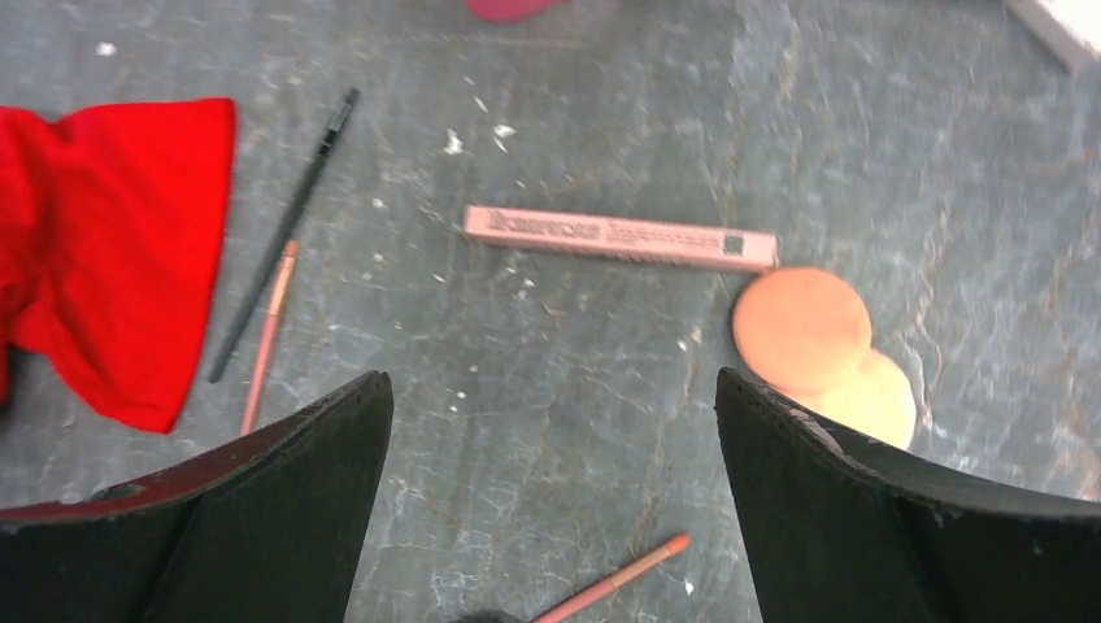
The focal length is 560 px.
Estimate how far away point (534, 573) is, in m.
0.255
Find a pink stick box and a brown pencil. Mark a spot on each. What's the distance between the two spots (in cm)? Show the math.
Pink stick box: at (629, 239), depth ~ 23.2 cm
Brown pencil: at (597, 591), depth ~ 24.7 cm
Gap in the image plane ~ 15.3 cm
Depth gap = 24.7 - 23.2 = 1.5 cm
Distance = sqrt(gap in the image plane**2 + depth gap**2) = sqrt(15.3**2 + 1.5**2) = 15.4 cm
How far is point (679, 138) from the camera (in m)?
0.250
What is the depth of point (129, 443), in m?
0.288
